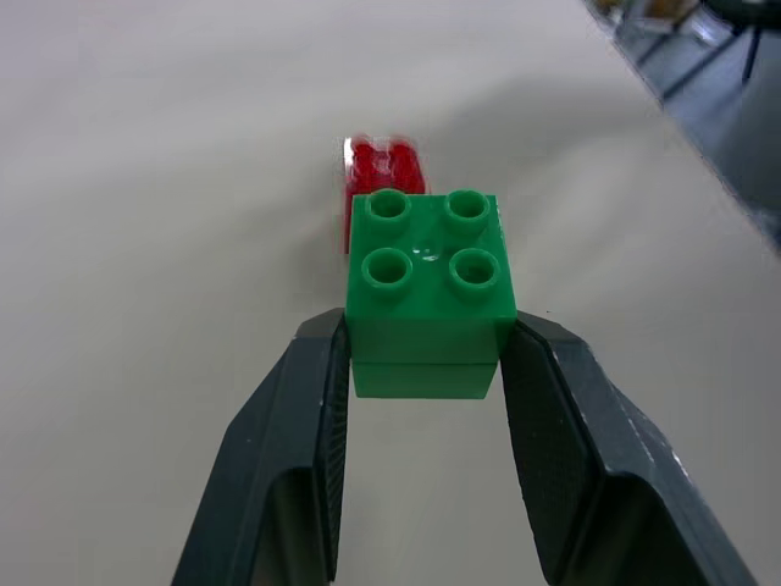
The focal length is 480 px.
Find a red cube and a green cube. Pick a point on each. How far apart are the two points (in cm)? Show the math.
Red cube: pixel (381, 171), depth ~ 21.1 cm
Green cube: pixel (427, 292), depth ~ 9.4 cm
Offset across the image ~ 5.5 cm
Depth offset = 21.1 - 9.4 = 11.7 cm
Total distance = sqrt(offset across the image**2 + depth offset**2) = sqrt(5.5**2 + 11.7**2) = 12.9 cm
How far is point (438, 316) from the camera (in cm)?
9.1
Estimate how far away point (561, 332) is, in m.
0.085
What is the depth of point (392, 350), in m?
0.100
